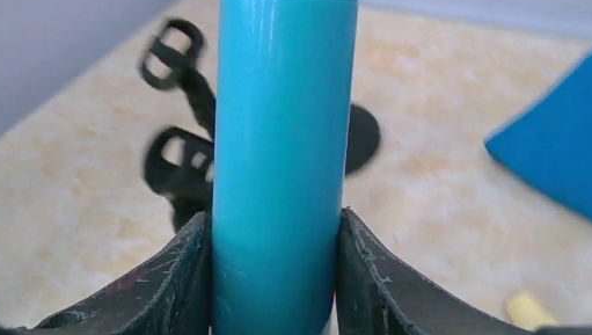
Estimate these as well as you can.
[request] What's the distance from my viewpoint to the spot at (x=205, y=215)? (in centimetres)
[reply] That's 13.5 cm.
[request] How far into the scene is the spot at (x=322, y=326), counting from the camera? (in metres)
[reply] It's 0.125 m away.
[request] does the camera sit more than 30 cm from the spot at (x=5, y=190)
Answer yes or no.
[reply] yes
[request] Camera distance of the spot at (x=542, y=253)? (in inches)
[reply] About 16.2 in.
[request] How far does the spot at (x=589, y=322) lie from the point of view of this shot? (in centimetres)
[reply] Approximately 36.9 cm.
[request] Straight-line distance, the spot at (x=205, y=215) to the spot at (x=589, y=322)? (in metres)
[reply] About 0.349 m.
